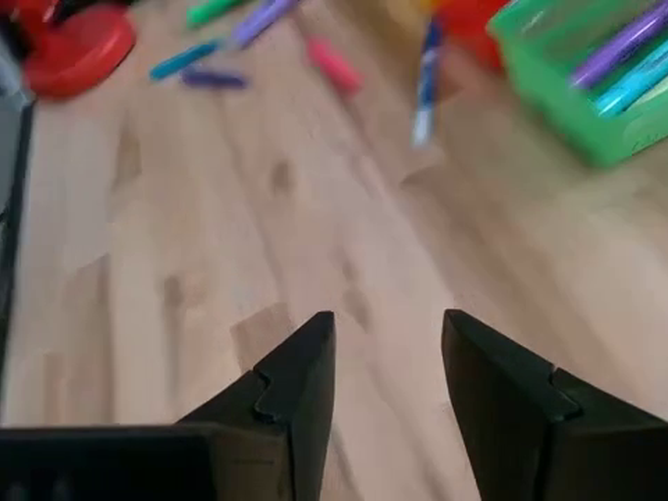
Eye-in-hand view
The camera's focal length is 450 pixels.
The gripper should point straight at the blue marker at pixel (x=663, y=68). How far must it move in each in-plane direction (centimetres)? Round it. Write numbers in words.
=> Seventeen centimetres right and six centimetres up
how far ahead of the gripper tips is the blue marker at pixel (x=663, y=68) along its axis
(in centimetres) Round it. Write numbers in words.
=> Nineteen centimetres
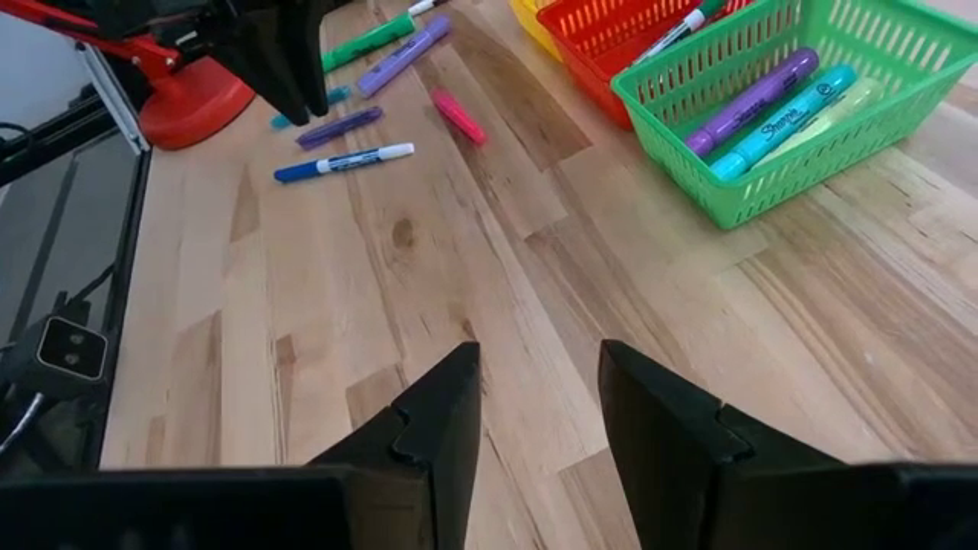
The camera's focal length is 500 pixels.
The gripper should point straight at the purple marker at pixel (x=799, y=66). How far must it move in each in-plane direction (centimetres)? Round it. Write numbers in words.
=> Eighteen centimetres right and seven centimetres up
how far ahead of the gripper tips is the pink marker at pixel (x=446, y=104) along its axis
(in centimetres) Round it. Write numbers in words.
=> Thirty-six centimetres
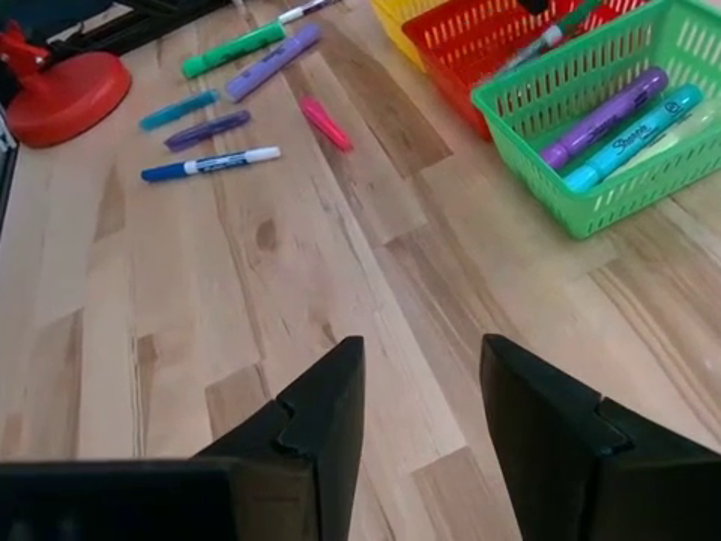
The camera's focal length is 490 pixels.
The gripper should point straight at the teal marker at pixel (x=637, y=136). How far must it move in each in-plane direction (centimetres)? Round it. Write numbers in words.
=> Fifteen centimetres right and three centimetres up
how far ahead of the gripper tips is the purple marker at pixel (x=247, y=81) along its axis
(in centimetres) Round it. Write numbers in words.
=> Forty-two centimetres
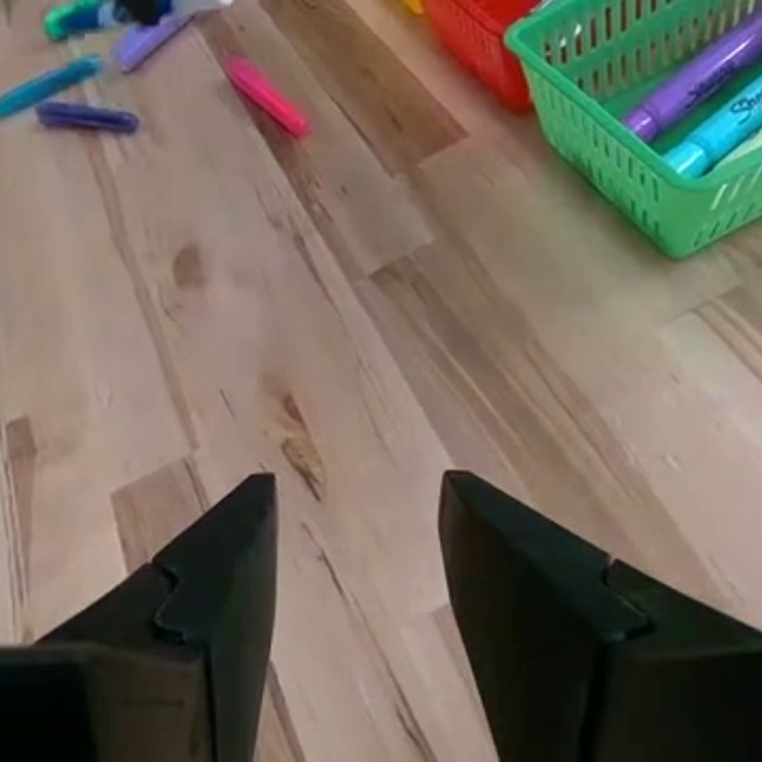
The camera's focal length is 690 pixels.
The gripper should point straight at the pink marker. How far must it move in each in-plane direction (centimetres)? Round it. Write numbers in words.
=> Four centimetres left and eight centimetres up
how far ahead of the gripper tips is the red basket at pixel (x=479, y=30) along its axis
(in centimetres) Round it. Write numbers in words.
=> Twenty-four centimetres
